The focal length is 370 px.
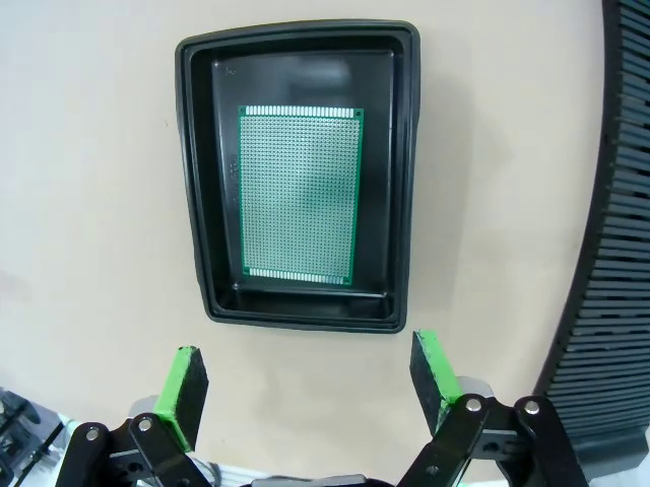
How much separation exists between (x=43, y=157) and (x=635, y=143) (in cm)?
46.0

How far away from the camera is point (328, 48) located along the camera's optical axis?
0.637 ft

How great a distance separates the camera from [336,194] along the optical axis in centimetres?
23.3

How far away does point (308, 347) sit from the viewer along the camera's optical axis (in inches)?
11.19

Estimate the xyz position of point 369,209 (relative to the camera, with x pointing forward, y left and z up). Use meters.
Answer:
(0.234, -0.028, 0.027)

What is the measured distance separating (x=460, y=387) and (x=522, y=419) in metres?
0.02

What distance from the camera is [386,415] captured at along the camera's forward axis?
0.999ft

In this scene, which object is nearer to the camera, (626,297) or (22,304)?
(626,297)

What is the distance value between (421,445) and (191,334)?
241 millimetres

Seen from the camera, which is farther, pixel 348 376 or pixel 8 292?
pixel 8 292

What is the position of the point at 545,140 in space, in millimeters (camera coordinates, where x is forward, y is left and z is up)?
(202, -143, 73)

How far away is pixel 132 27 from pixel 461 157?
24.6cm

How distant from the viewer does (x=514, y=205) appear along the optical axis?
0.22 meters

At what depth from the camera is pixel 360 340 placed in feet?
0.90

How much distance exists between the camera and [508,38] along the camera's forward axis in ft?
0.59

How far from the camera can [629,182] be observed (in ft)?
0.60

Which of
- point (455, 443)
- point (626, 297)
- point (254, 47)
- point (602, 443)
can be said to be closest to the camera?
point (455, 443)

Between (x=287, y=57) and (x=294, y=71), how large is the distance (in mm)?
10

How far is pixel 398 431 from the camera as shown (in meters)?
0.31

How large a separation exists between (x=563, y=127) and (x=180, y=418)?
10.16 inches

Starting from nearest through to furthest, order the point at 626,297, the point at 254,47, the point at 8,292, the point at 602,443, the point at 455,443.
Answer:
the point at 455,443
the point at 254,47
the point at 626,297
the point at 602,443
the point at 8,292

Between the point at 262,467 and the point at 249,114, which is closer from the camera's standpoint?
the point at 249,114

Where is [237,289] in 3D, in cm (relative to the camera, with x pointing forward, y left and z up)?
(26.6, 6.5, -2.8)
